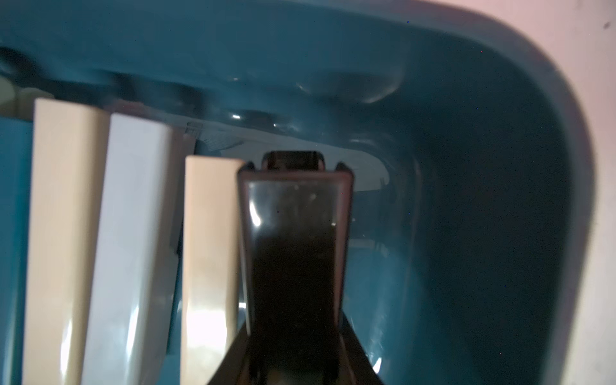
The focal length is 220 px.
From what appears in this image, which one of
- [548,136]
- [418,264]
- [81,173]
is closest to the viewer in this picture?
[548,136]

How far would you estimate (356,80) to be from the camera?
0.095 meters

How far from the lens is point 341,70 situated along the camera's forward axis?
9.0cm

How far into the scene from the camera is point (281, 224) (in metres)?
0.058

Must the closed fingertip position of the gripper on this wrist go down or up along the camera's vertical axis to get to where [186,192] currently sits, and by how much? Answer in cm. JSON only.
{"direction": "up", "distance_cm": 5.0}

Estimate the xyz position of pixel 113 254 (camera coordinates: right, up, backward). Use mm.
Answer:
(-91, -28, -105)

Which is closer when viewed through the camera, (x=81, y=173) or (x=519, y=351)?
(x=519, y=351)

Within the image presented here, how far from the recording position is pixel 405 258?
134 mm

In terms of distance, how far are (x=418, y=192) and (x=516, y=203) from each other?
52 mm

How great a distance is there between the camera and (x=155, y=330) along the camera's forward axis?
123mm

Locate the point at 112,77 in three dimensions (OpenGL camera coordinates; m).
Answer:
(-0.106, 0.061, -0.122)

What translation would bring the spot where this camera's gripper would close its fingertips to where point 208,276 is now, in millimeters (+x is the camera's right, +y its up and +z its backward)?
(-45, 12, -10)

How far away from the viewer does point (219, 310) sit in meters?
0.106

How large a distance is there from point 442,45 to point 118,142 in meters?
0.137

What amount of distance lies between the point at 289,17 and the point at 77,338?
169 millimetres

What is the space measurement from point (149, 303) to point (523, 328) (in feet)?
0.520

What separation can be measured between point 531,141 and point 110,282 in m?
0.181

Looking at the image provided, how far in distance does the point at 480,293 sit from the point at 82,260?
18.2cm

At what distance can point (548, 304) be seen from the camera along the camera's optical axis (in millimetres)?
67

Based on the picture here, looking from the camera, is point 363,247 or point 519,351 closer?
point 519,351

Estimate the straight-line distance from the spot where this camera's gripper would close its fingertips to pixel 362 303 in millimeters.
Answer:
62

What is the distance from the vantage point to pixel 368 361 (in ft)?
0.208

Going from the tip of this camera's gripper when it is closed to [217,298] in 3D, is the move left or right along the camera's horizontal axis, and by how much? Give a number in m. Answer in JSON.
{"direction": "left", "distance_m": 0.040}

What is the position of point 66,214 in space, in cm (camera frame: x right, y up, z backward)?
(-11.1, -1.0, -10.3)

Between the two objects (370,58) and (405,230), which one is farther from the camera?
(405,230)

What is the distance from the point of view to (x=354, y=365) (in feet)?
0.205

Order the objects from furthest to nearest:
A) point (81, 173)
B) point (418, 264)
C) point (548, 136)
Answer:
point (418, 264), point (81, 173), point (548, 136)
